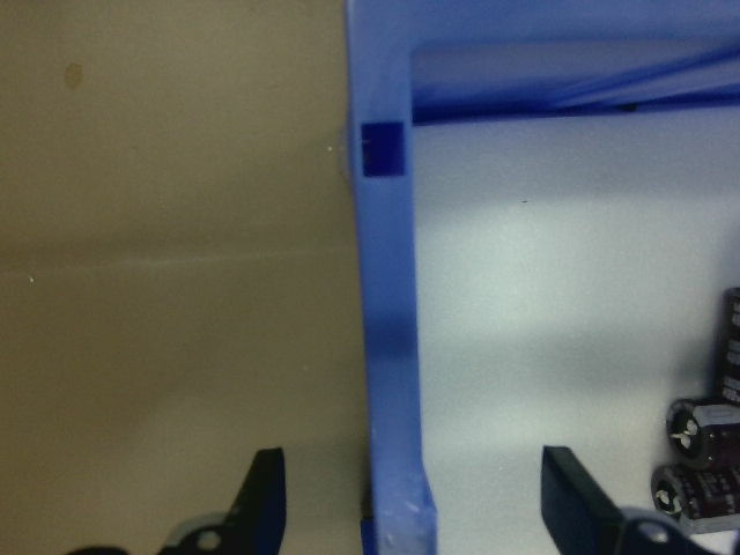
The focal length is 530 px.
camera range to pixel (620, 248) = 8.9 inches
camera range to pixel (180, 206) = 9.1 inches
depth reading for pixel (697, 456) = 8.9 inches
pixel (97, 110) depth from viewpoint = 8.7 inches
